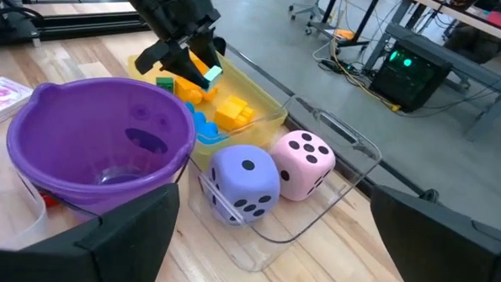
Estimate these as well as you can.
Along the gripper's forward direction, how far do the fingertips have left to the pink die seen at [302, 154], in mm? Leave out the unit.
268
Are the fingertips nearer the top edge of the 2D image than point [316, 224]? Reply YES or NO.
YES
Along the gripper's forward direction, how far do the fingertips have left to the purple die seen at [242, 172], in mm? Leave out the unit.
211
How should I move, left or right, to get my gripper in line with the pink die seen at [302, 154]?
right
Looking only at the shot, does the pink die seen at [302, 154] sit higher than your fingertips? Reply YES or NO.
YES
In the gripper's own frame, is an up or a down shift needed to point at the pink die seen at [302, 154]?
down
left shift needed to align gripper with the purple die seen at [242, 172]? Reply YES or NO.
YES
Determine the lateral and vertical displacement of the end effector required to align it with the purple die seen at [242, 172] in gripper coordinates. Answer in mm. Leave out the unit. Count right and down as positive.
-21, 92
